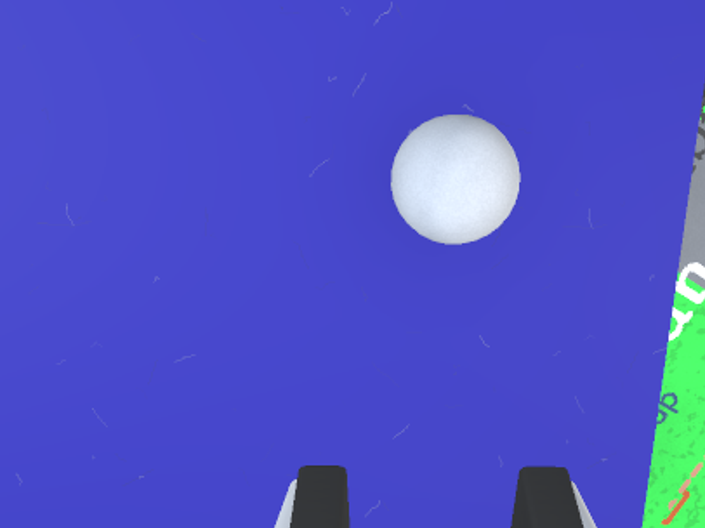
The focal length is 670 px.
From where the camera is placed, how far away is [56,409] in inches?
9.35

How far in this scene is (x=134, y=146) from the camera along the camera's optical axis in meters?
0.222

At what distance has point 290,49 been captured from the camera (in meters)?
0.220

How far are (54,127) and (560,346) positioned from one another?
188 millimetres

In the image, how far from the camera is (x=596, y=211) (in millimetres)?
238

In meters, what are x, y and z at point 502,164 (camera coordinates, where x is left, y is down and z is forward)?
(-0.044, -0.029, 0.196)

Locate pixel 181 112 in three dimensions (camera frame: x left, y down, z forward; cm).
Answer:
(5.4, -4.8, 22.1)

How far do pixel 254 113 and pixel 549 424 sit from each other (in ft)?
0.514

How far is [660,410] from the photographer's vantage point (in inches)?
10.11

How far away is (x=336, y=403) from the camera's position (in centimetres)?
24.5

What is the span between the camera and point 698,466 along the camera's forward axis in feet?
0.864

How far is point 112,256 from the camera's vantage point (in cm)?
22.9
